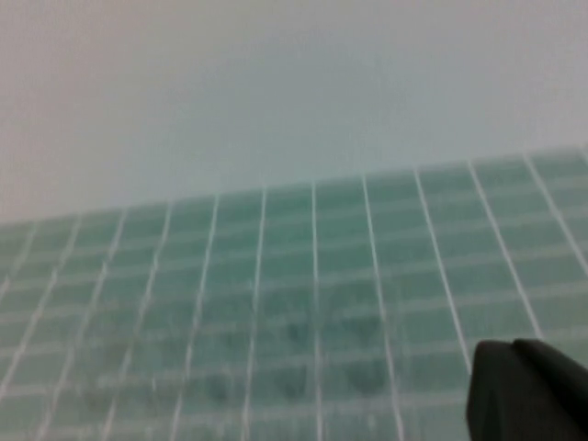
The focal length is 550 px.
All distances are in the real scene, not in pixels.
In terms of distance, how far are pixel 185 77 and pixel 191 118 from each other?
38 millimetres

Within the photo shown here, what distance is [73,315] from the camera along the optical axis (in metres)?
0.450

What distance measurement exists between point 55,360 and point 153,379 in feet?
0.278

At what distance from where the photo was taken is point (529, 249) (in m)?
0.415

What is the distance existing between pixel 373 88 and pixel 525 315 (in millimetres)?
201

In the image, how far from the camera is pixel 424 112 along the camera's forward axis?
1.471ft

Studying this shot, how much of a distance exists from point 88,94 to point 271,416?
29.5cm

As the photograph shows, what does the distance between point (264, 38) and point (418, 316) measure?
0.759 ft

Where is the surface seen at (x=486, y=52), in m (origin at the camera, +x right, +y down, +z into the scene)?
(0.148, -0.129, 0.412)

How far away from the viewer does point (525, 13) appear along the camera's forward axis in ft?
1.278

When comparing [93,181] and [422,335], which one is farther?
[93,181]

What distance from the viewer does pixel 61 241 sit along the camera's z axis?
0.527m

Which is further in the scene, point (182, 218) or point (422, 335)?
point (182, 218)

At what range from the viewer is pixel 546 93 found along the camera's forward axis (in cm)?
43.1

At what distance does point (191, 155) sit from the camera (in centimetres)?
49.3

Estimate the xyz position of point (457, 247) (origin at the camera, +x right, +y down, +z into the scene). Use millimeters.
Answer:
(132, 16, 429)

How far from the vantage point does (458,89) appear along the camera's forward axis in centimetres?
43.4

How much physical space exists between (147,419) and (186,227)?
0.606 ft

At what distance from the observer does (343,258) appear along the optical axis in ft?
1.450

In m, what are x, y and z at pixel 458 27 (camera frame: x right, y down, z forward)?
(0.124, -0.143, 0.399)
